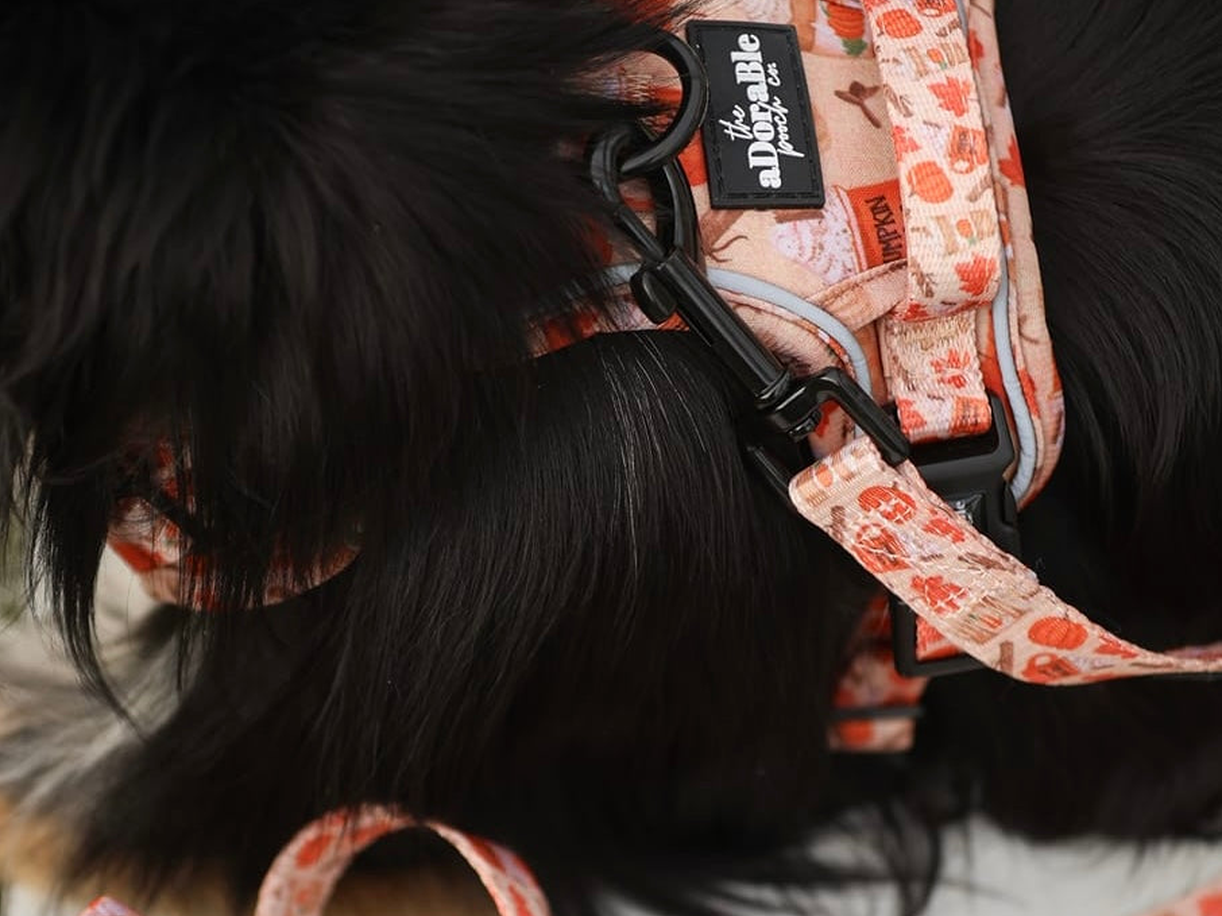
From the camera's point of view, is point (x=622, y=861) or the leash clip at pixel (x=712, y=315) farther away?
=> point (x=622, y=861)
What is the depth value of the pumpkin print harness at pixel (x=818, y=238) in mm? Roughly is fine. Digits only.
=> 557
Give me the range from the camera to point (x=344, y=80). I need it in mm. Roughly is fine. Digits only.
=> 511
